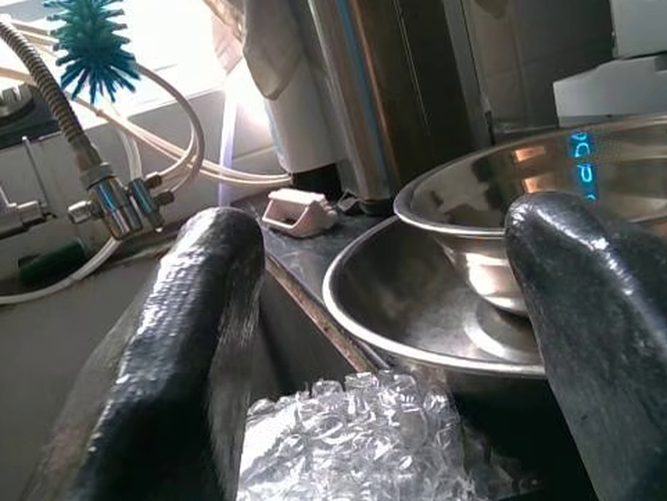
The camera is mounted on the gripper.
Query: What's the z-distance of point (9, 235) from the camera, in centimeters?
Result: 50 cm
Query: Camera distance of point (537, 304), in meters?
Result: 0.09 m
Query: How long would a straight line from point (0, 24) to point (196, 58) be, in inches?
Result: 9 in
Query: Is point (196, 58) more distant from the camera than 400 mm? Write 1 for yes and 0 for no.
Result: 1
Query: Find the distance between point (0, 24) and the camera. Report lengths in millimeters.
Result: 375 mm
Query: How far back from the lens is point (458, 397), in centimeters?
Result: 15 cm
